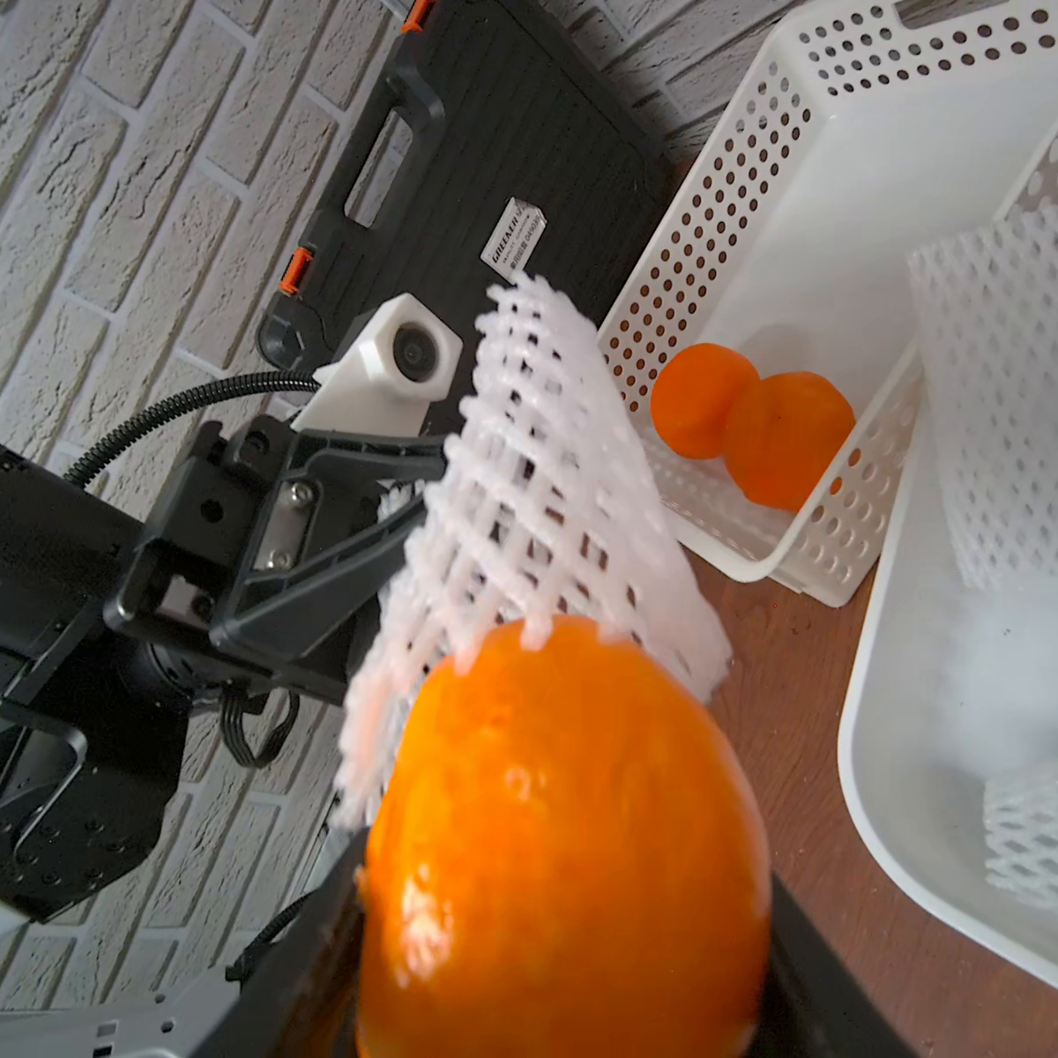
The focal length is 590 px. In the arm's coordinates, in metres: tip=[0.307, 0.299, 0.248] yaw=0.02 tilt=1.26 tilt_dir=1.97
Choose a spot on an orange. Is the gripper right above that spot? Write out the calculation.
Orange: pixel (565, 872)
Where the gripper would land: (971, 919)
Gap right in the image ≈ 0.028 m (as if seen from straight overhead; perspective puts the point's pixel left of the landing spot)
Gap up in the image ≈ -0.007 m (as if seen from straight overhead; perspective puts the point's pixel above the landing spot)
Image right, in the arm's axes = (cos(yaw), sin(yaw)) = (cos(0.02), sin(0.02)) = (1.000, 0.020)
Image up, in the arm's axes = (-sin(yaw), cos(yaw)) = (-0.020, 1.000)
Move = gap right × image right + gap up × image up = 0.028 × (1.000, 0.020) + (-0.007) × (-0.020, 1.000) = (0.028, -0.006) m
Goal = tip + move = (0.307, 0.299) + (0.028, -0.006) = (0.335, 0.293) m
Length of the move = √(0.028² + (-0.006)²) = 0.029 m
Lined up (within 0.02 m)? 0.029 ≥ 0.02, so no
